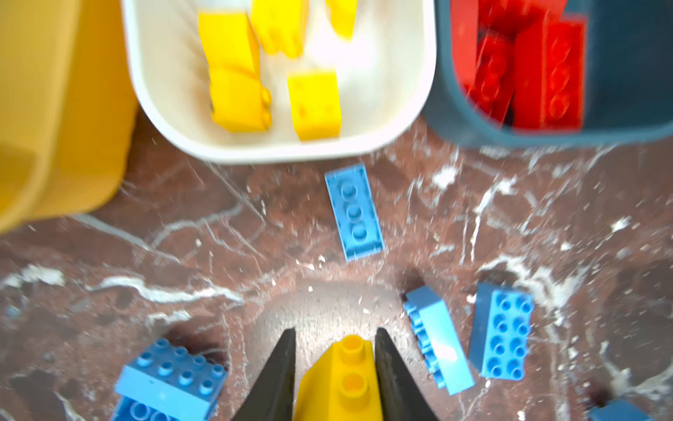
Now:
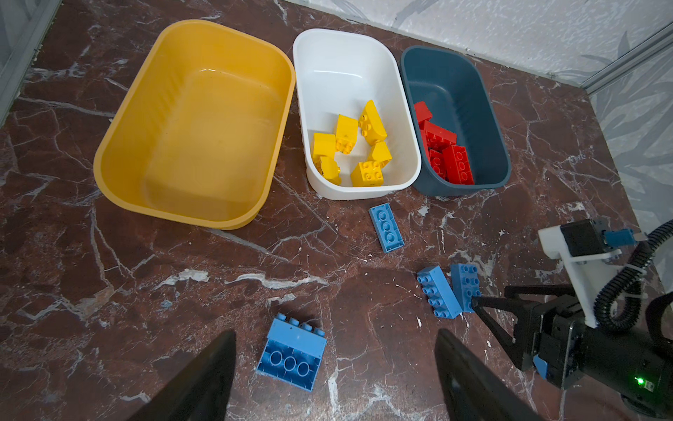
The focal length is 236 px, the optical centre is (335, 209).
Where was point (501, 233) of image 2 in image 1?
[616, 226]
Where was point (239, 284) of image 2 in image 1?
[107, 292]
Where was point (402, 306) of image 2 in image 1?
hidden
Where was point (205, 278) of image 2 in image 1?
[59, 280]
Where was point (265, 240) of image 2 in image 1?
[142, 227]
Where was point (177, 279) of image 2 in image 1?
[21, 279]
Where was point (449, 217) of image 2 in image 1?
[501, 191]
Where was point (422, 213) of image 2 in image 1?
[441, 182]
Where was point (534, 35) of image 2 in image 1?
out of view
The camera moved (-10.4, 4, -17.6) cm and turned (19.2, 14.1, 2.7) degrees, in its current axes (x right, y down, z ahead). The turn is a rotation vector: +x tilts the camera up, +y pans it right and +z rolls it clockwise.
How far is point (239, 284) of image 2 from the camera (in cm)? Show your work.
In image 1: (107, 292)
Lens distortion: small
With the camera's turn undone = (107, 292) rotated by (-19.2, -14.1, -2.7) degrees = (-141, 488)
Disparity in x = -141 - 239 = -380 px
Pixels from centre = -141 - 335 = -476 px
Depth = (focal length * move right - pixels from centre * move ahead) / disparity = (236 * (-10.4) - (-476) * (-17.6)) / (-380) = (-2454.4 - 8377.6) / (-380) = -10832 / (-380) = 28.5 cm
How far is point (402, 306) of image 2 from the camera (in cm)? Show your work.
In image 1: hidden, so can't triangulate
Depth by eye ~ 33.1 cm
